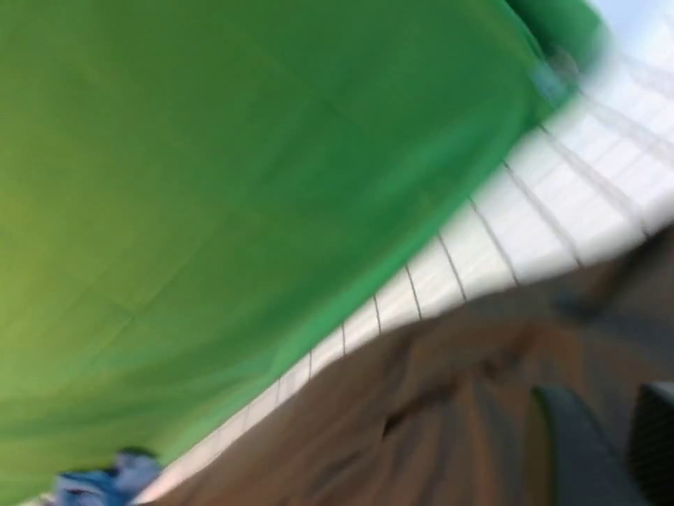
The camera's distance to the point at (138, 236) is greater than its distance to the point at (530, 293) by 18.6 cm.
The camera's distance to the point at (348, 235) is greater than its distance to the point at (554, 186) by 9.3 cm.
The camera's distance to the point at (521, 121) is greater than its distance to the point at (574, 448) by 53.5 cm.
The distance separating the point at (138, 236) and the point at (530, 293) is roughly 40.3 cm.
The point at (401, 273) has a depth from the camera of 68.1 cm.
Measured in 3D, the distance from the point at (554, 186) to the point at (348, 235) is 21.4 cm.
